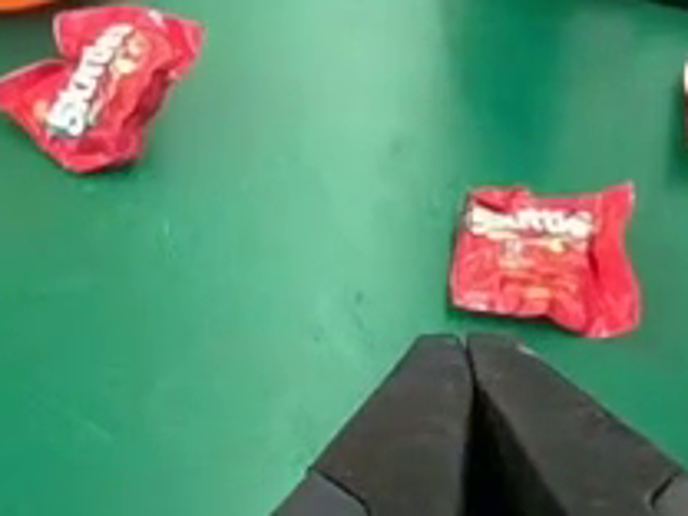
Say which is nearer to the lens: point [411, 325] or point [640, 190].
[a] point [640, 190]
[b] point [411, 325]
Answer: b
Say the depth of point [24, 117].
[a] 205 mm
[b] 429 mm
Answer: b
Point [259, 372] or point [322, 163], farther from camera?
[a] point [259, 372]
[b] point [322, 163]
Answer: b
Work out how far point [322, 163] is from point [421, 219].
[a] 49 mm
[b] 86 mm
Answer: a
Let me check the distance from point [259, 372] to point [411, 325].
[a] 63 mm
[b] 105 mm
[c] 176 mm
[d] 294 mm
Answer: a
Estimate the extra distance from the camera to point [193, 1] compared with point [421, 219].
[a] 115 mm
[b] 68 mm
Answer: b
Q: distance between point [24, 117] and point [640, 190]?
[a] 271 mm
[b] 450 mm
[c] 163 mm
Answer: a
